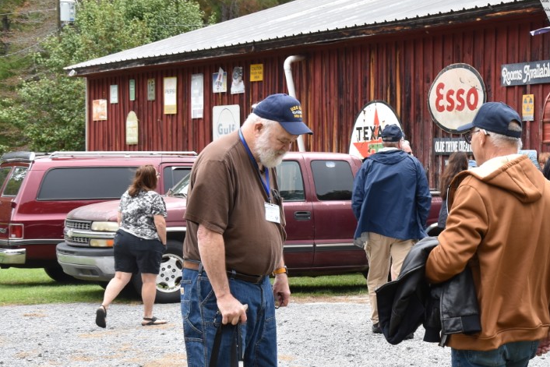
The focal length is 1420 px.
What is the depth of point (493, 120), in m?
5.895
